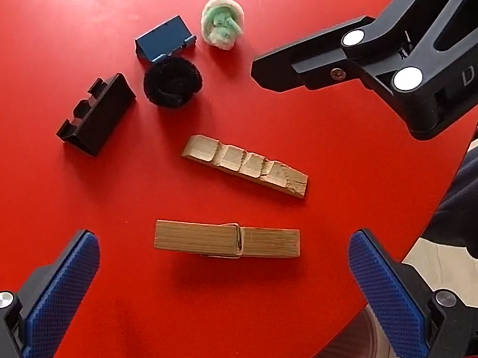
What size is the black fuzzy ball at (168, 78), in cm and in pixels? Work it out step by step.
True size ≈ 2.6 cm
Edges: (154, 63), (189, 100)
Size in the image = √((189 − 154)² + (100 − 63)²) = 51 px
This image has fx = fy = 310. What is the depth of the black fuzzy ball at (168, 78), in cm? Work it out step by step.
Distance = focal length × true size / size in the image = 310 × 2.6 / 51 = 15.8 cm
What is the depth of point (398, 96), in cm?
6.7
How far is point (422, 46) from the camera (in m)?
0.068
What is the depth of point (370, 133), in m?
0.159
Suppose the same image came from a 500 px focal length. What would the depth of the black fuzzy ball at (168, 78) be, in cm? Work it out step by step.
Distance = focal length × true size / size in the image = 500 × 2.6 / 51 = 25.5 cm
